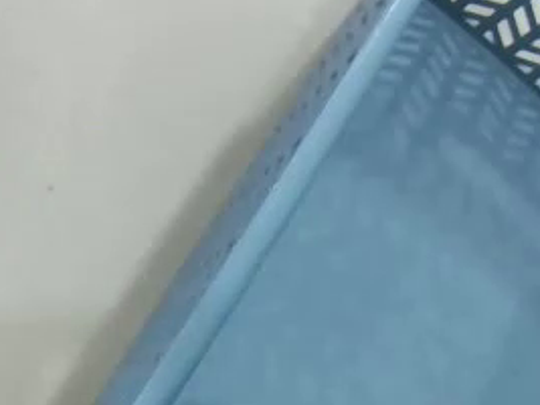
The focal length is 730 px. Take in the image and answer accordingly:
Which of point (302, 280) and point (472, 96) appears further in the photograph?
point (472, 96)

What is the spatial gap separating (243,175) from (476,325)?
0.114 metres

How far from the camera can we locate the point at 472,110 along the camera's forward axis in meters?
0.319

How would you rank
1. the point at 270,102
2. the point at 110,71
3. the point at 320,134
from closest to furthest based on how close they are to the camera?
the point at 320,134 → the point at 110,71 → the point at 270,102

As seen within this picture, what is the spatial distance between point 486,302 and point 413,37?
117 mm

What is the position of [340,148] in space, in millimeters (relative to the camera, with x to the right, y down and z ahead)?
(28, -21, 290)

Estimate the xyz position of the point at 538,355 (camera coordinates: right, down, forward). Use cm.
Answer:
(11.9, 6.3, 30.3)

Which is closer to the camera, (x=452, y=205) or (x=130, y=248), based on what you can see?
(x=130, y=248)

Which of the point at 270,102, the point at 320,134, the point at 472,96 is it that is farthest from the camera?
the point at 472,96

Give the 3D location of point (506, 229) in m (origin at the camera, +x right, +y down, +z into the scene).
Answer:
(0.104, 0.010, 0.311)

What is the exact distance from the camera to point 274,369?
25.8 centimetres

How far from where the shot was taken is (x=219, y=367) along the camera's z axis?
9.90 inches

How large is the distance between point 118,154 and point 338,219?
86 mm

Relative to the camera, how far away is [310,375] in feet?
0.862

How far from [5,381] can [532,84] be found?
26.5 cm

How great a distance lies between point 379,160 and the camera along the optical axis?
11.59 inches

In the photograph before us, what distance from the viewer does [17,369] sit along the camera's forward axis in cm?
23.0

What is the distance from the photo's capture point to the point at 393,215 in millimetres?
291

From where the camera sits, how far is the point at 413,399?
0.276 m

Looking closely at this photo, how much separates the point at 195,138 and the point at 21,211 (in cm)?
7.0

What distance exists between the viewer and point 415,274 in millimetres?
288

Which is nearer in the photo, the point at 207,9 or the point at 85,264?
the point at 85,264

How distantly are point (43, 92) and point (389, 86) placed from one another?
141 millimetres
